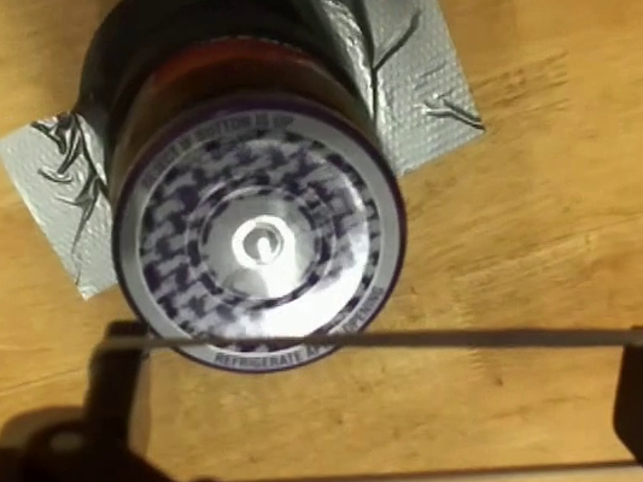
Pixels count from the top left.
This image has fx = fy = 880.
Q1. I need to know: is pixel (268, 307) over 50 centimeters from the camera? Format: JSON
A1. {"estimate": false}

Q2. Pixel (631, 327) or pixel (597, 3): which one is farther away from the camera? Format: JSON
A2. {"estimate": "pixel (631, 327)"}

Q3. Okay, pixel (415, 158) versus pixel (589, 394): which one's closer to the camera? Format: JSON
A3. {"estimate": "pixel (415, 158)"}

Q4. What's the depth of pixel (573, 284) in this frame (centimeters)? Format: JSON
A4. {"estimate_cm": 37}

